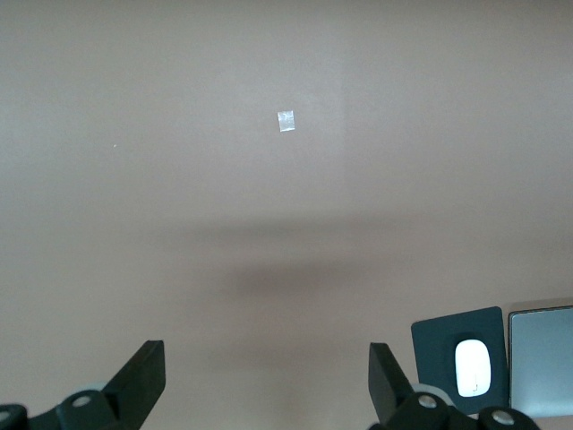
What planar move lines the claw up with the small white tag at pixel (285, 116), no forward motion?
Right by 0.3cm, then up by 18.9cm.
